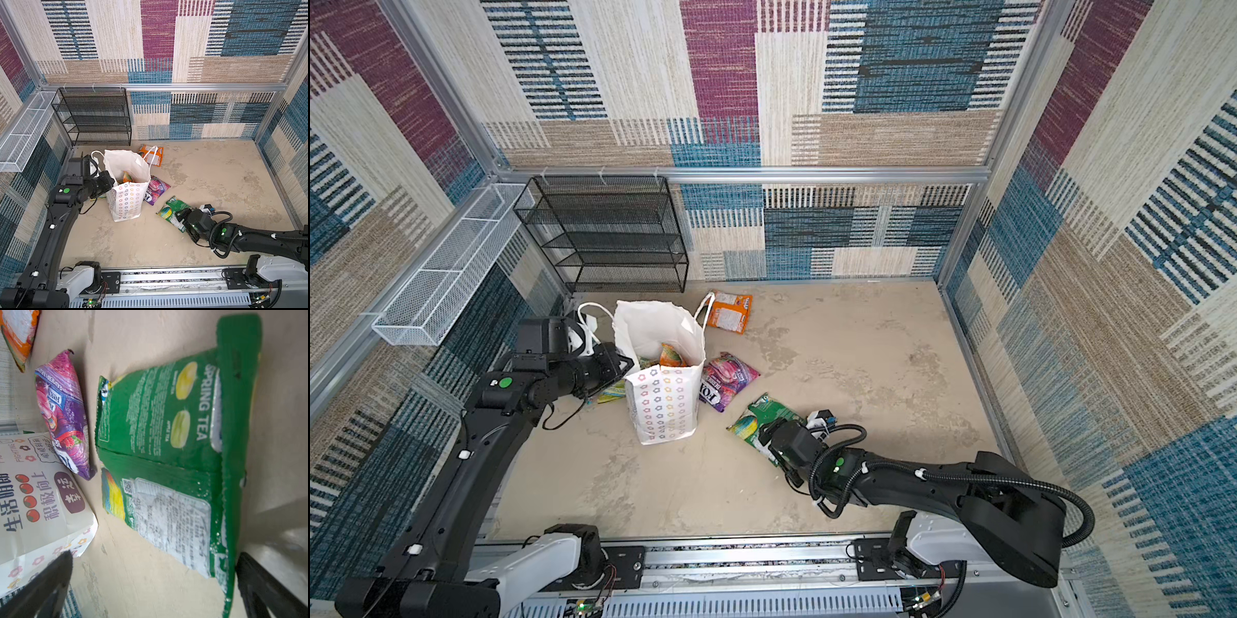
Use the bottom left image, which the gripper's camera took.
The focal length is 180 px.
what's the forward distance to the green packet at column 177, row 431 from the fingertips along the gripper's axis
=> About 1.1 in along the axis.
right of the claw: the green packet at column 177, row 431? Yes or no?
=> yes
